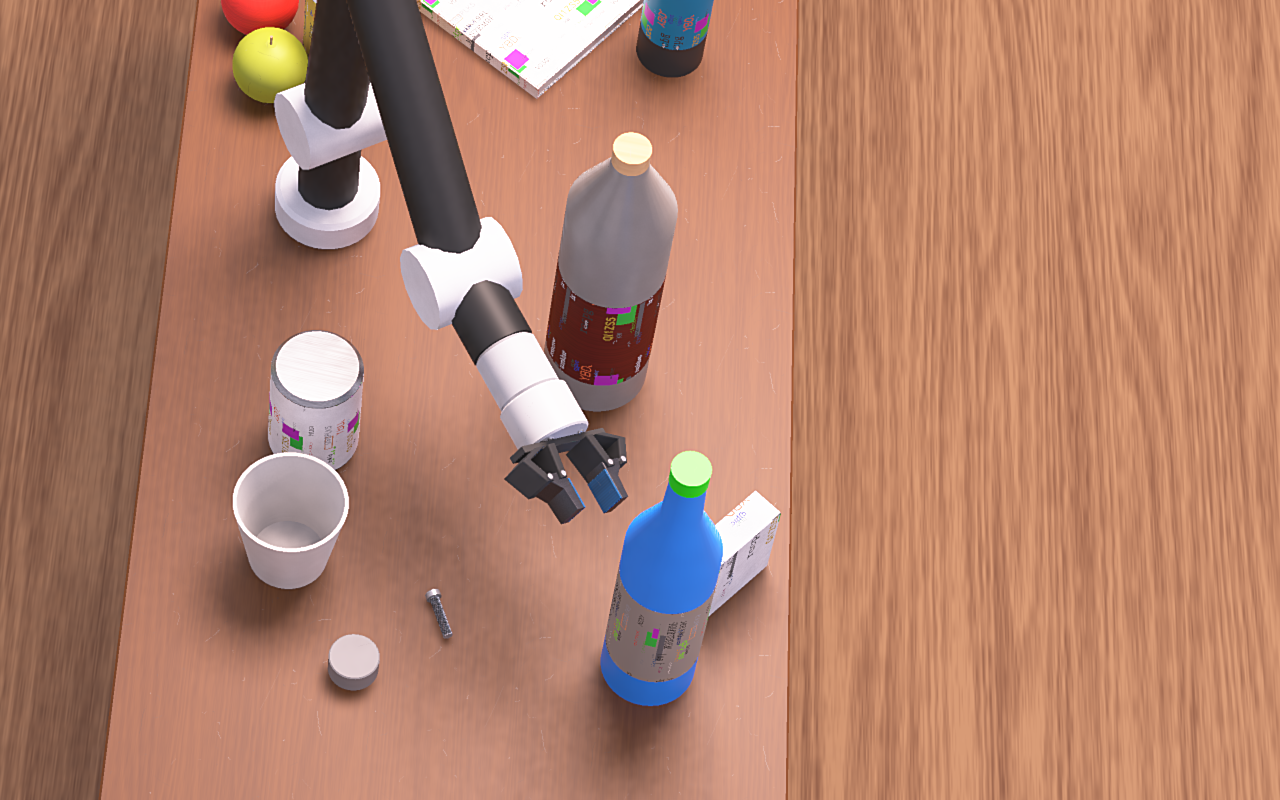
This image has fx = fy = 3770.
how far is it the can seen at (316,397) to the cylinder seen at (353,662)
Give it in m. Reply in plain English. Around 0.21 meters, point to point.
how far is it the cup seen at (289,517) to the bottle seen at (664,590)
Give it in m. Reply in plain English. Around 0.37 meters, point to point.
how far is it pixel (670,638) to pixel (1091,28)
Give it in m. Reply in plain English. Around 1.79 meters, point to point.
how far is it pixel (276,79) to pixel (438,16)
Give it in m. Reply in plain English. Around 0.18 meters, point to point.
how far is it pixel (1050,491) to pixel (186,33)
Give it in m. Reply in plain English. Around 1.13 meters, point to point.
